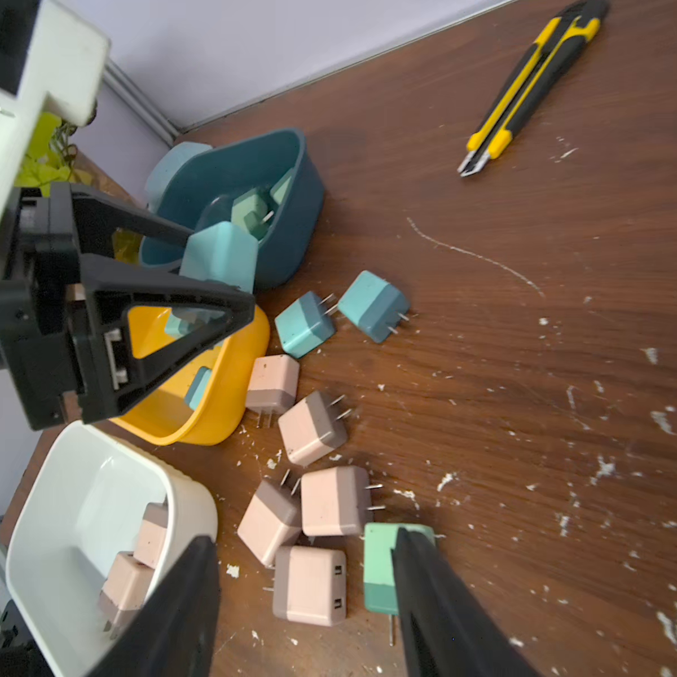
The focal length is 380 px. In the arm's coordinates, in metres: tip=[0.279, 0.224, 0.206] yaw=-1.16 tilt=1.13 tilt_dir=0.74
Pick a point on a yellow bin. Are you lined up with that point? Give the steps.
Yellow bin: pixel (191, 429)
Spot straight below the gripper: (472, 585)
Gap right in the picture ≈ -0.192 m
Gap up in the picture ≈ 0.109 m
Picture right, in the arm's axes = (cos(yaw), sin(yaw)) = (cos(-1.16), sin(-1.16)) = (0.399, -0.917)
Picture up, in the arm's axes = (-sin(yaw), cos(yaw)) = (0.917, 0.399)
Move = gap right * picture right + gap up * picture up = -0.192 * (0.399, -0.917) + 0.109 * (0.917, 0.399) = (0.023, 0.220) m
Target = tip + move = (0.279, 0.224) + (0.023, 0.220) = (0.302, 0.444) m
Length of the move = sqrt(0.023^2 + 0.220^2) = 0.221 m
Lined up (within 0.02 m)? 0.221 >= 0.02, so no
